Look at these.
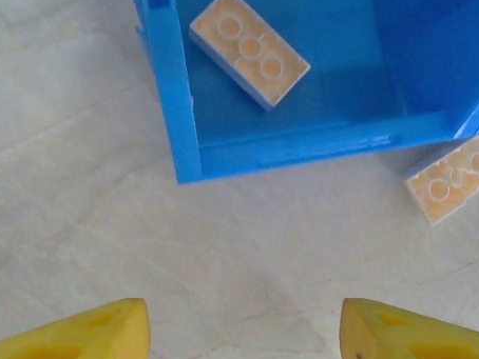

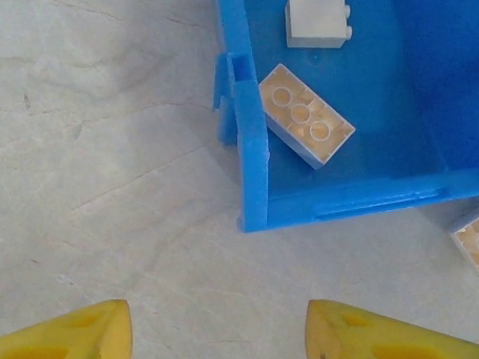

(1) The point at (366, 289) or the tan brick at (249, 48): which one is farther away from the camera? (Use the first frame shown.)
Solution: point at (366, 289)
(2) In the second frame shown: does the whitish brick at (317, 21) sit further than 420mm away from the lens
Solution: nope
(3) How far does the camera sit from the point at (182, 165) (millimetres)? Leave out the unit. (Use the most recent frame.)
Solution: 275
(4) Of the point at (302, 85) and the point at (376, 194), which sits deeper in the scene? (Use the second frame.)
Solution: point at (302, 85)
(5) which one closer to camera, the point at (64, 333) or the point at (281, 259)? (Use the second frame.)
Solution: point at (64, 333)
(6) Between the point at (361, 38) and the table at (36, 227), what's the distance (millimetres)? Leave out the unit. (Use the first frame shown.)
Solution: 226
